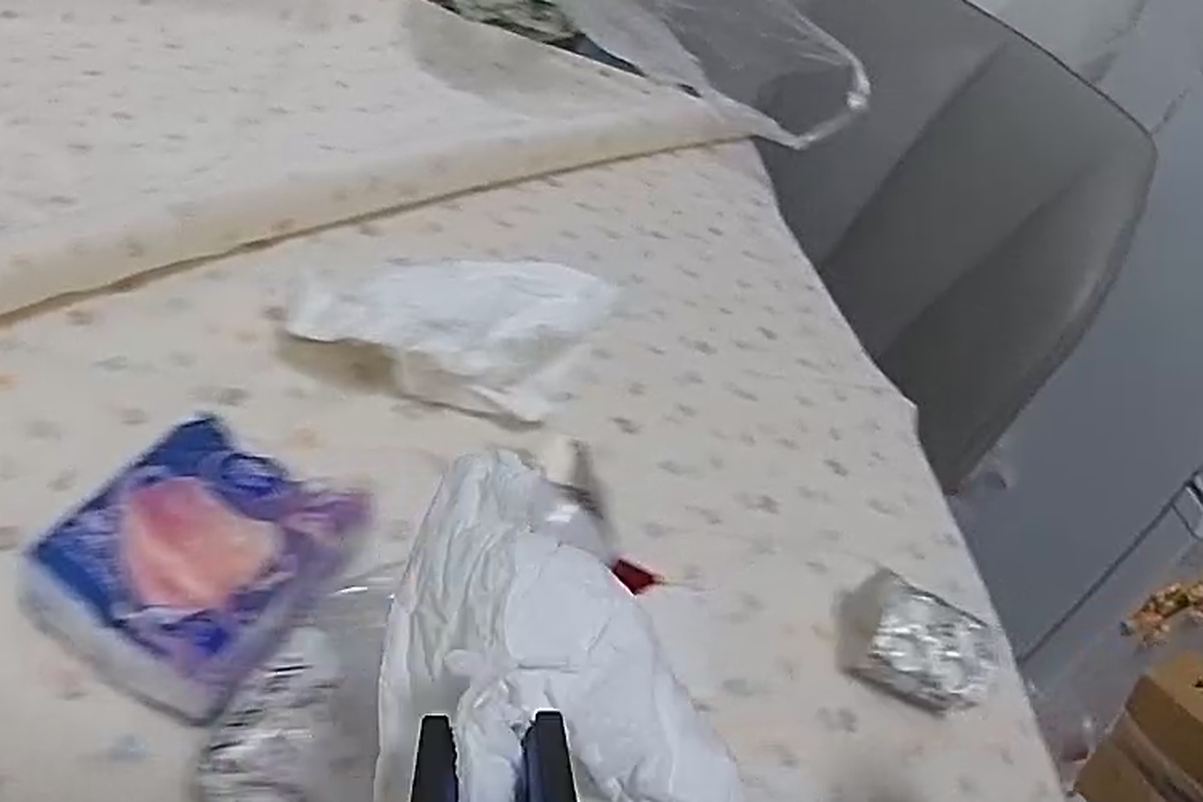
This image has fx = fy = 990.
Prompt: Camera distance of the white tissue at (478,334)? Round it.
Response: Approximately 28 centimeters.

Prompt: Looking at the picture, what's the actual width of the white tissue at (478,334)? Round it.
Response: Maybe 4 centimeters.

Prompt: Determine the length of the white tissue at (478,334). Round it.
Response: 9 centimeters end to end.

